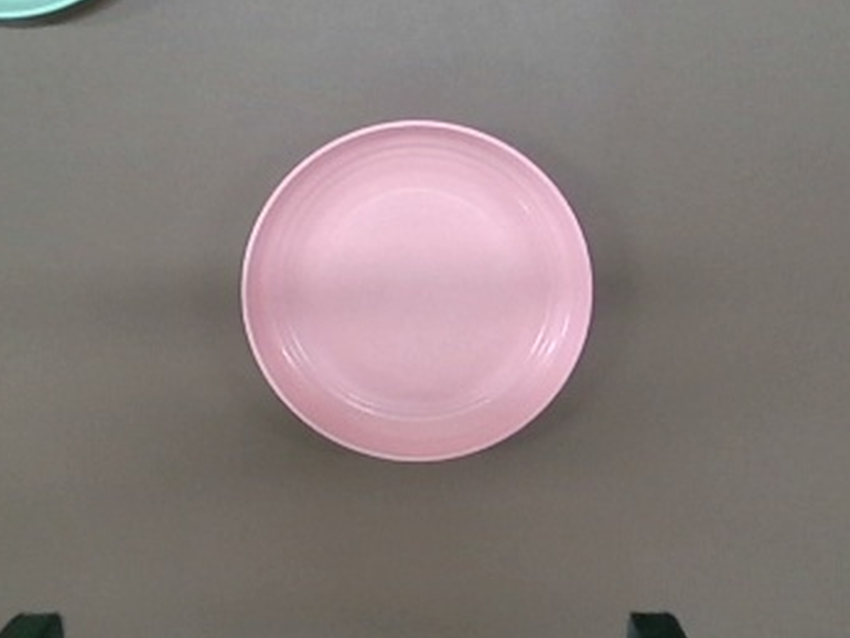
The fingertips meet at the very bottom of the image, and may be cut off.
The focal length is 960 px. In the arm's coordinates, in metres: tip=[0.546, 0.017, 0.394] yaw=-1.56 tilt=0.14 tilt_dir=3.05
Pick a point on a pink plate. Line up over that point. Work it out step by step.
Pink plate: at (418, 266)
Going straight down, the gripper lands at: (399, 225)
Error right in the picture ≈ 0.011 m
Error up in the picture ≈ -0.025 m
Picture right, in the arm's axes = (cos(yaw), sin(yaw)) = (cos(-1.56), sin(-1.56)) = (0.011, -1.000)
Picture up, in the arm's axes = (-sin(yaw), cos(yaw)) = (1.000, 0.011)
Move = error right · picture right + error up · picture up = 0.011 · (0.011, -1.000) + (-0.025) · (1.000, 0.011) = (-0.025, -0.011) m
Goal = tip + move = (0.546, 0.017) + (-0.025, -0.011) = (0.521, 0.006) m
Distance to move = √((-0.025)² + (-0.011)²) = 0.027 m
Already lined up (within 0.02 m)? 0.027 ≥ 0.02, so no
